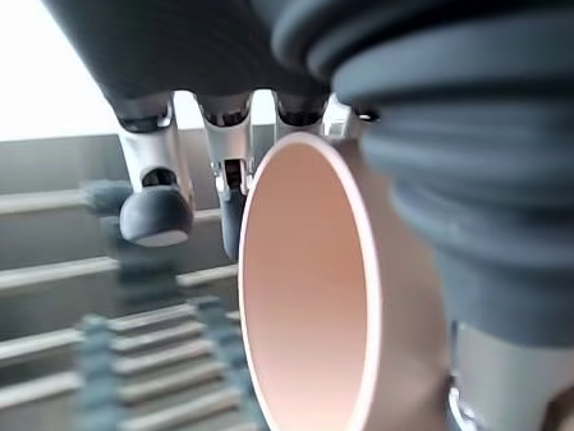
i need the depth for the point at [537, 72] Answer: 4.7 centimeters.
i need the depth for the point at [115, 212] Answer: 18.3 centimeters.
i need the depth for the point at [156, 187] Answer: 14.4 centimeters.
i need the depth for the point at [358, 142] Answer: 8.4 centimeters.
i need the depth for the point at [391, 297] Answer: 7.7 centimeters.
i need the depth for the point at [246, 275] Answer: 14.2 centimeters.
